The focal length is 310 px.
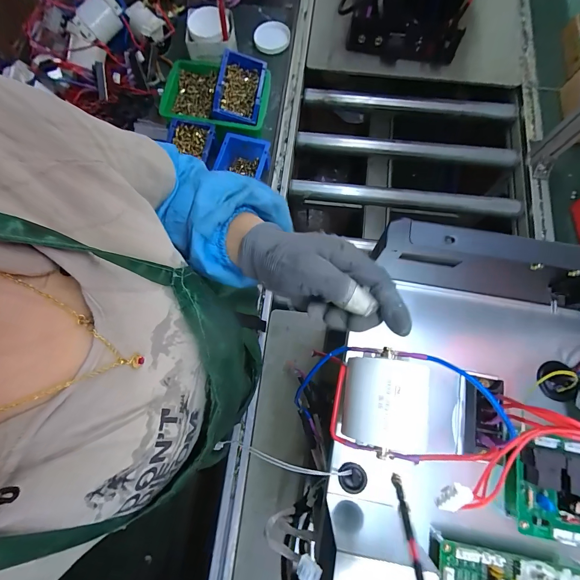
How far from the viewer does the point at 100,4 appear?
71.4cm

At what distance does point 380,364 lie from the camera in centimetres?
27.2

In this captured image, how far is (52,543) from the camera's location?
0.175 metres

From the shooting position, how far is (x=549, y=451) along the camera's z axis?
295 millimetres

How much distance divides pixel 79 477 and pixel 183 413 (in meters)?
0.076

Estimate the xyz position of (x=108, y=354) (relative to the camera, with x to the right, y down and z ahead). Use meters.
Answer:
(-0.120, 0.043, 0.204)

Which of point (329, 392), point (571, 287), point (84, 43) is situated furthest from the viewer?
point (84, 43)

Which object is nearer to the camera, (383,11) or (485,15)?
(383,11)

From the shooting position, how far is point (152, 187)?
0.981 feet

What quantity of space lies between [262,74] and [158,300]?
0.705m

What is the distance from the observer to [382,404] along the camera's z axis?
262 mm

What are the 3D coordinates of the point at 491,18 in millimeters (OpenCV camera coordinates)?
(612, -825, 938)

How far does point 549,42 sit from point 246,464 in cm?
147.0

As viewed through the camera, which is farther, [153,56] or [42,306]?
[153,56]

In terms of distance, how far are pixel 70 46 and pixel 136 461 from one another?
96.1 cm

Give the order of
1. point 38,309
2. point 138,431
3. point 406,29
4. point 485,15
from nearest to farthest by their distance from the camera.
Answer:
point 38,309
point 138,431
point 406,29
point 485,15

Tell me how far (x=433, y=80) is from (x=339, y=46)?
295 mm

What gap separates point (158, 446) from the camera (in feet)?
0.742

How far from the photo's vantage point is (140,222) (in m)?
0.249

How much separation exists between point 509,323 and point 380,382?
0.252 meters

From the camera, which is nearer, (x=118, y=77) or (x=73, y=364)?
(x=73, y=364)

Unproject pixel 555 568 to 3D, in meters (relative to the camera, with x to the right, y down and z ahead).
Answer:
(0.244, 0.255, 0.283)

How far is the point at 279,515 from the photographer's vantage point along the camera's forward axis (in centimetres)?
41.1
